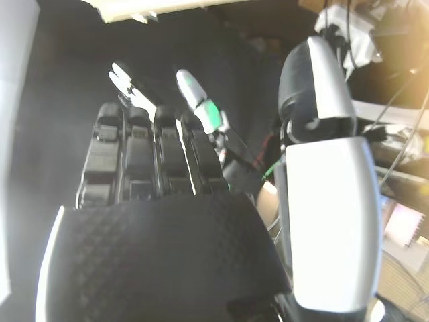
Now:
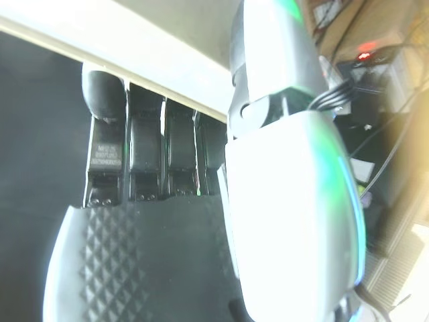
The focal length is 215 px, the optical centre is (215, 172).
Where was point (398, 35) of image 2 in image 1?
out of view
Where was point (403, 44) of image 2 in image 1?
out of view
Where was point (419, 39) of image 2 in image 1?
out of view
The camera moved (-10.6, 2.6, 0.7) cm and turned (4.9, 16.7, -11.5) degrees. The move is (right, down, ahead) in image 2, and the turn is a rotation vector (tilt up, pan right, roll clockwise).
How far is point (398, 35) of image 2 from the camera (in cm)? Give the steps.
In image 1: out of view, so can't triangulate
Depth ~ 43.3 cm
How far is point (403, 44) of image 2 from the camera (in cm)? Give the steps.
In image 1: out of view, so can't triangulate
Depth ~ 44.0 cm
